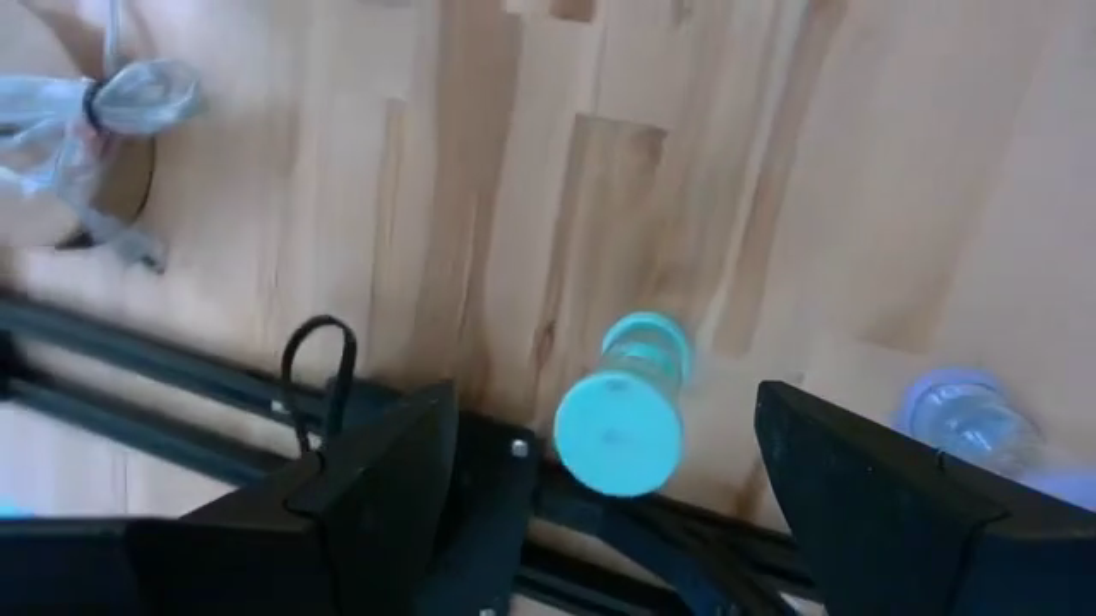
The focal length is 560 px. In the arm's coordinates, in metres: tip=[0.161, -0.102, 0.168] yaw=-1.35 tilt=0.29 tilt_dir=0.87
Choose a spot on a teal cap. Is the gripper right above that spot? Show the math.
Teal cap: pixel (620, 420)
Going straight down, the gripper lands at: (633, 310)
Gap right in the picture: about -0.001 m
Gap up in the picture: about -0.025 m
Picture right, in the arm's axes = (cos(yaw), sin(yaw)) = (cos(-1.35), sin(-1.35)) = (0.219, -0.976)
Picture up, in the arm's axes = (-sin(yaw), cos(yaw)) = (0.976, 0.219)
Move = gap right * picture right + gap up * picture up = -0.001 * (0.219, -0.976) + (-0.025) * (0.976, 0.219) = (-0.025, -0.004) m
New position = tip + move = (0.161, -0.102) + (-0.025, -0.004) = (0.136, -0.106) m
Distance to move = sqrt((-0.025)^2 + (-0.004)^2) = 0.025 m
Lined up (within 0.02 m)? 0.025 >= 0.02, so no
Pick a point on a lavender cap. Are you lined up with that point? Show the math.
Lavender cap: pixel (959, 411)
Going straight down, the gripper lands at: (633, 310)
Gap right in the picture: about 0.135 m
Gap up in the picture: about -0.037 m
Picture right, in the arm's axes = (cos(yaw), sin(yaw)) = (cos(-1.35), sin(-1.35)) = (0.219, -0.976)
Picture up, in the arm's axes = (-sin(yaw), cos(yaw)) = (0.976, 0.219)
Move = gap right * picture right + gap up * picture up = 0.135 * (0.219, -0.976) + (-0.037) * (0.976, 0.219) = (-0.007, -0.140) m
New position = tip + move = (0.161, -0.102) + (-0.007, -0.140) = (0.154, -0.242) m
Distance to move = sqrt((-0.007)^2 + (-0.140)^2) = 0.140 m
Lined up (within 0.02 m)? 0.140 >= 0.02, so no
